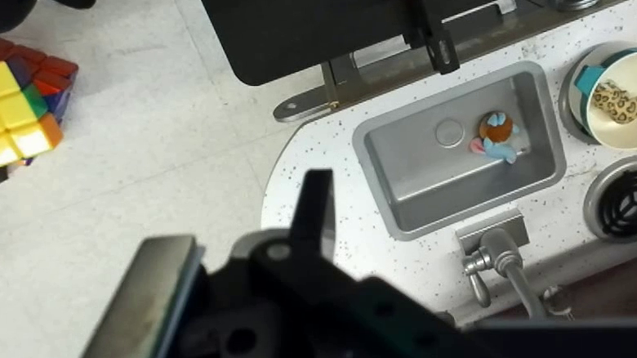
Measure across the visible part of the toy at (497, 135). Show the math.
Actual size: about 6.5 cm
Edges: (491, 157), (505, 113)
Apparent size = sqrt((505 - 491)^2 + (157 - 113)^2) = 46 px
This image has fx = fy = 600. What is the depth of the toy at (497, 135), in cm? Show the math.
Depth = focal length * actual size / apparent size = 600 * 6.5 / 46 = 84.8 cm
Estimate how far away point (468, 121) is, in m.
0.826
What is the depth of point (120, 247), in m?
1.464
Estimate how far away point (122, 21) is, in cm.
126.6
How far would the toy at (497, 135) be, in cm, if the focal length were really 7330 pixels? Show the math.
Depth = focal length * actual size / apparent size = 7330 * 6.5 / 46 = 1035.8 cm
